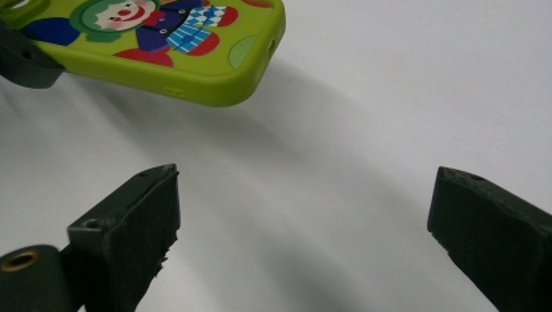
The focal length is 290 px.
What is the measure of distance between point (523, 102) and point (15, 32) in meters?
0.284

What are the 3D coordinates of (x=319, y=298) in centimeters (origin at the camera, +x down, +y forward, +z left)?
(6.9, 13.9, -2.1)

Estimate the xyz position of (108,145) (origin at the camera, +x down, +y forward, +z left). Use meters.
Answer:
(-0.007, 0.201, 0.117)

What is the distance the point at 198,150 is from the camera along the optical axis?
0.192 metres

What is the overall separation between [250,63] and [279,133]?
8.2 cm

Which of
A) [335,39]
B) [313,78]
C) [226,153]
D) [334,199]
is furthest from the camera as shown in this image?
[335,39]

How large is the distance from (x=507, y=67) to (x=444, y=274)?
0.556 ft

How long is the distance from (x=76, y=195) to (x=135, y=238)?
150mm

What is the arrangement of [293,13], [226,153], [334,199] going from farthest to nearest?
[293,13], [226,153], [334,199]

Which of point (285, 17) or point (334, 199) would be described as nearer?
point (285, 17)

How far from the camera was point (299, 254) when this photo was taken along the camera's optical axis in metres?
0.151

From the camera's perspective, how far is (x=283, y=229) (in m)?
0.159

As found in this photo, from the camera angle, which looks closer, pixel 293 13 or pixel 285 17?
pixel 285 17

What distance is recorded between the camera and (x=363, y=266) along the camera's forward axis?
14.5 cm

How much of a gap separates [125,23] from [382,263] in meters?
0.171

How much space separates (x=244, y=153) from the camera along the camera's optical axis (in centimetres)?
18.8

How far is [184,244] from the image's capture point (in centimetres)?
15.8

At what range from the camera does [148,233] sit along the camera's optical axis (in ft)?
0.228

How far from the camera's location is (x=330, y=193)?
16.8cm

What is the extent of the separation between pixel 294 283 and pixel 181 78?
0.109 metres

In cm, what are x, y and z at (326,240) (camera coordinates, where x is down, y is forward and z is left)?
(4.5, 15.4, -2.7)

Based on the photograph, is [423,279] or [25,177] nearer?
[423,279]

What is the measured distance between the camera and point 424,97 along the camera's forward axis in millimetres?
203
